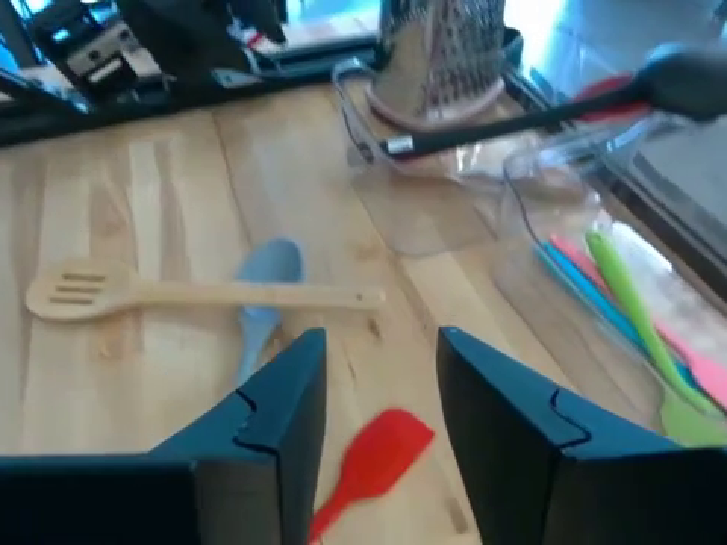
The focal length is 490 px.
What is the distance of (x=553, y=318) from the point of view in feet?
1.293

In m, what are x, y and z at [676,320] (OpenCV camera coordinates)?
(0.244, 0.037, 0.392)

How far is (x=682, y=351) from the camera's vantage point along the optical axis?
0.361 metres

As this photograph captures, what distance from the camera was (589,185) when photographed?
1.622 ft

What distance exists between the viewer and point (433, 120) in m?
0.531

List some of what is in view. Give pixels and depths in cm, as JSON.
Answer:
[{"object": "red spatula", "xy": [370, 464], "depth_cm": 31.4}]

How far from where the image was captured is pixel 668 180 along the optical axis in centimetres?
46.7

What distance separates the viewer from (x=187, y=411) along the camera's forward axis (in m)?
0.340

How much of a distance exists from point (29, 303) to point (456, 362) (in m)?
0.419

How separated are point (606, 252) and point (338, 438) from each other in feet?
0.861

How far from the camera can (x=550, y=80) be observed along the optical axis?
0.611 m

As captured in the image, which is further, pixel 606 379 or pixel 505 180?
pixel 505 180

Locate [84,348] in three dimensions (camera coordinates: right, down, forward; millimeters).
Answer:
(-216, 59, 370)

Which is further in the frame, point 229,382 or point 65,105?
point 65,105

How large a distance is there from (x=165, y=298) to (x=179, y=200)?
5.37 inches

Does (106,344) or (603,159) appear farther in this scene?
(603,159)

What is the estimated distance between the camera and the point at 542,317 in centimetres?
39.5

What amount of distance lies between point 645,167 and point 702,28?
9.185 feet
